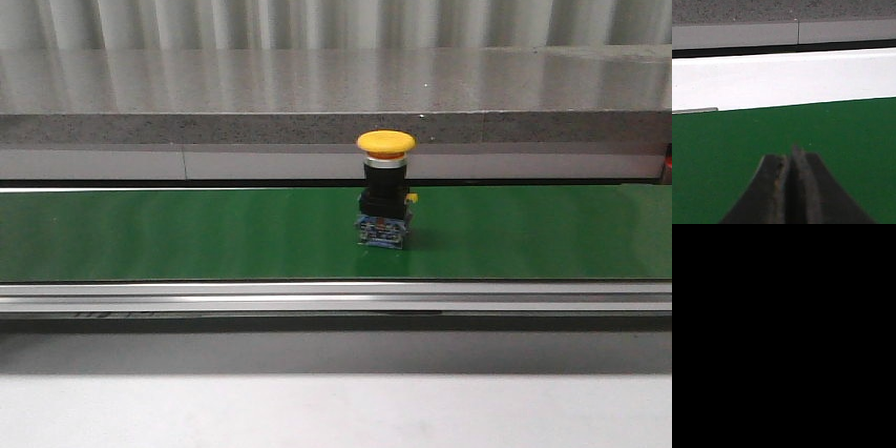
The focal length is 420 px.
1. How far is the point at (x=736, y=190) from the point at (x=803, y=69), in centimetres? Just the number.
26.9
2. What depth does the camera see the point at (x=892, y=139) at, in centimetres? Just the number.
39.7
3. In terms of distance from the camera, does the point at (x=795, y=182) exceed the point at (x=847, y=142)? Answer yes or no.
no
